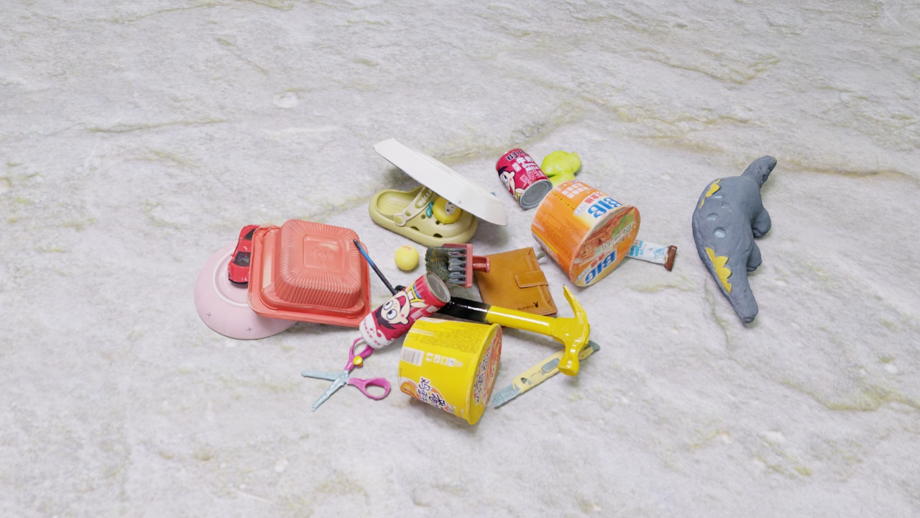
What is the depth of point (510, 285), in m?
1.02
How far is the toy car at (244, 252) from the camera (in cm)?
100.8
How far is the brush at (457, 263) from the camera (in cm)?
100.6
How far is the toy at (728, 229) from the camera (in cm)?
109.4
